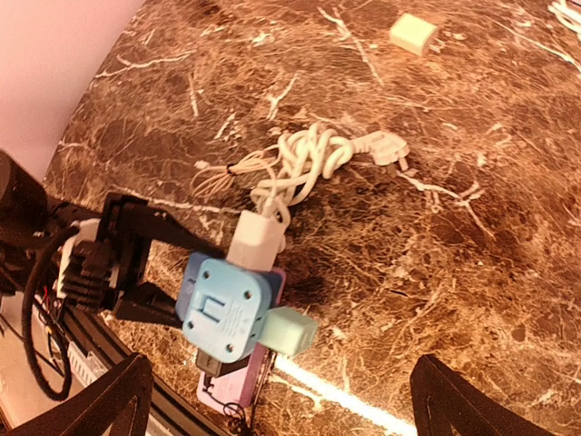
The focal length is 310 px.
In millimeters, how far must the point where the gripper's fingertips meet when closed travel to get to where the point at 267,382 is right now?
226

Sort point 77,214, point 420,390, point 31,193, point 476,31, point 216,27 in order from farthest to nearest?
point 216,27 → point 476,31 → point 77,214 → point 31,193 → point 420,390

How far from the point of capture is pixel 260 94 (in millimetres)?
363

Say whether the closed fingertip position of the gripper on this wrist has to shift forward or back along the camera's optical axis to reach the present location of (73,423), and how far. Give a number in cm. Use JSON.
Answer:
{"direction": "back", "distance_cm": 4.4}

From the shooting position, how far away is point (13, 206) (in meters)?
0.162

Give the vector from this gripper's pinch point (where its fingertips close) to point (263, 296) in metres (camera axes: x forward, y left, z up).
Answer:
(0.101, 0.012, 0.002)

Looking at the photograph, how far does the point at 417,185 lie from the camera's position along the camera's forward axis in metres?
0.278

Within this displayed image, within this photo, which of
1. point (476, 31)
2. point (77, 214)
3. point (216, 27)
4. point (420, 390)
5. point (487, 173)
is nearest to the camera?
point (420, 390)

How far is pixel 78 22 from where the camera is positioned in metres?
0.477

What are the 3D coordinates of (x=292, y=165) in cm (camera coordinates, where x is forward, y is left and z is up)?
(28.2, -1.0, 4.8)

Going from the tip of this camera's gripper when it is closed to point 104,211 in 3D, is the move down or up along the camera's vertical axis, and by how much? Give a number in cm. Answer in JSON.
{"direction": "up", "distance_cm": 5.8}

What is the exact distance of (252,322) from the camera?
191mm

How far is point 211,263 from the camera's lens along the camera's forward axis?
211 mm

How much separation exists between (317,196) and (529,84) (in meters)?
0.280

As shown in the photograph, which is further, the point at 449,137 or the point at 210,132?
the point at 210,132

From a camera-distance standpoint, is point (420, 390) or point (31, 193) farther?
point (31, 193)

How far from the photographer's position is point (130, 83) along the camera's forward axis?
0.474 metres

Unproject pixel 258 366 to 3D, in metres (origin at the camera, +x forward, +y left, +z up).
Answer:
(0.280, 0.023, -0.144)

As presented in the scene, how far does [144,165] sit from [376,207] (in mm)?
317

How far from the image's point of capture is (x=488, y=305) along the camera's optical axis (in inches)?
9.13

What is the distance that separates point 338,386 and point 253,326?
0.443 ft

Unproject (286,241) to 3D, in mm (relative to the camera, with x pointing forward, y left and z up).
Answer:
(312, -4, -22)

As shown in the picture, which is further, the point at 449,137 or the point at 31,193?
the point at 449,137

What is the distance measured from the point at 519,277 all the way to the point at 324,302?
0.190 metres

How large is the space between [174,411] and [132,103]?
0.465 metres

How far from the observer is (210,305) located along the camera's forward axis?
205 millimetres

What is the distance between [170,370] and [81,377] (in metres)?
0.203
